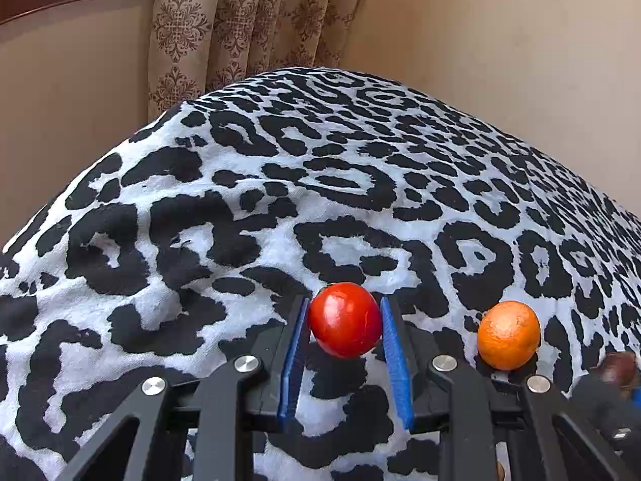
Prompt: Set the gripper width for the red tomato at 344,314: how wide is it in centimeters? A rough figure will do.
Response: 3

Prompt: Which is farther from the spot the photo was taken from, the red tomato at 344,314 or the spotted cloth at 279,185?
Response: spotted cloth

